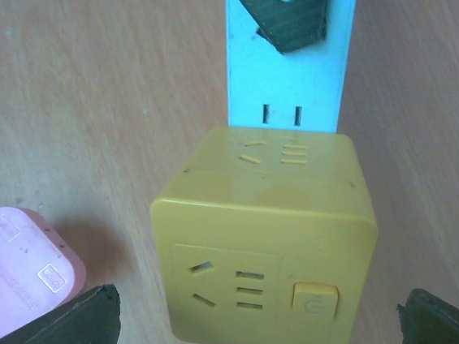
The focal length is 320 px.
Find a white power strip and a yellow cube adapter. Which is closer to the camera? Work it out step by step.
White power strip: at (291, 91), depth ≈ 11.4 cm
Yellow cube adapter: at (264, 221), depth ≈ 7.2 cm
Depths: 7.2 < 11.4
Answer: yellow cube adapter
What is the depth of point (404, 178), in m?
0.258
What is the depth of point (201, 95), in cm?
24.5
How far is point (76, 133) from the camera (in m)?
0.229
